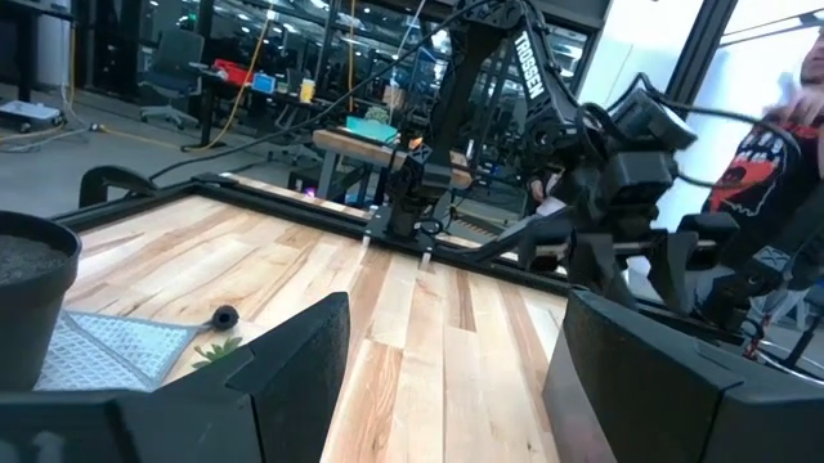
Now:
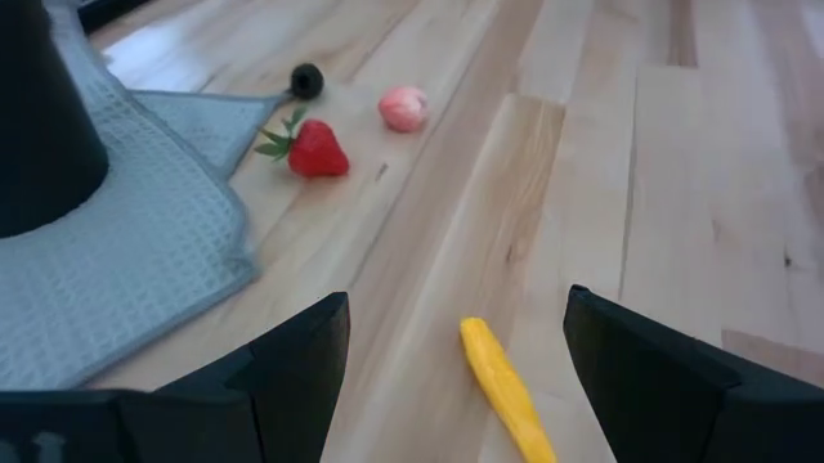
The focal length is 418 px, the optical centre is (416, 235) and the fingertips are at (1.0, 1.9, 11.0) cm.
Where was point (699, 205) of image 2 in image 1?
[482, 413]
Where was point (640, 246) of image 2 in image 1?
[452, 438]
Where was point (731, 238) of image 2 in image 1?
[500, 433]
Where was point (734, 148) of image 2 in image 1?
[498, 381]
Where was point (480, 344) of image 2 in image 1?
out of view
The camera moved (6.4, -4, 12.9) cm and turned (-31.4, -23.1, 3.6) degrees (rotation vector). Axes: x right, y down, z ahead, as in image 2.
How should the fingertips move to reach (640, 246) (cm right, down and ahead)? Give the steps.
In image 1: (452, 438)
Lens distortion: small
Without the rotation = (452, 438) rotated by (31.4, 23.1, -3.6) degrees = (635, 193)
Shift in y = 193 − 246 = -53 px
Pixels from centre = 193 − 235 = -42 px
Depth = (focal length × move down − pixels from centre × move ahead) / shift = (418 × (-4) − (-42) × 12.9) / (-53) = (-1672 − (-541.8)) / (-53) = -1130.2 / (-53) = 21.3 cm
Right of the camera = (x − centre x) × depth / focal length = (640 − 416) × 21.3 / 418 = 11.4 cm
Down from the camera = (y − centre y) × depth / focal length = (246 − 235) × 21.3 / 418 = 0.6 cm
From the fingertips = (right, down, depth) − fingertips = (11.4, 0.6, 21.3) − (1.0, 1.9, 11.0) = (10.4, -1.3, 10.3) cm
Between the fingers? no
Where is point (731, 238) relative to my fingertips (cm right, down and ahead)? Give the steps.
In image 1: (500, 433)
Lens distortion: small
Without the rotation = (500, 433) rotated by (31.4, 23.1, -3.6) degrees = (693, 188)
Shift in y = 188 − 238 = -50 px
Pixels from centre = 188 − 235 = -47 px
Depth = (focal length × move down − pixels from centre × move ahead) / shift = (418 × (-4) − (-47) × 12.9) / (-50) = (-1672 − (-606.3)) / (-50) = -1065.7 / (-50) = 21.3 cm
Right of the camera ≈ 16.3 cm
Down from the camera ≈ 0.2 cm
From the fingertips = (right, down, depth) − fingertips = (16.3, 0.2, 21.3) − (1.0, 1.9, 11.0) = (15.3, -1.7, 10.3) cm
Between the fingers? no
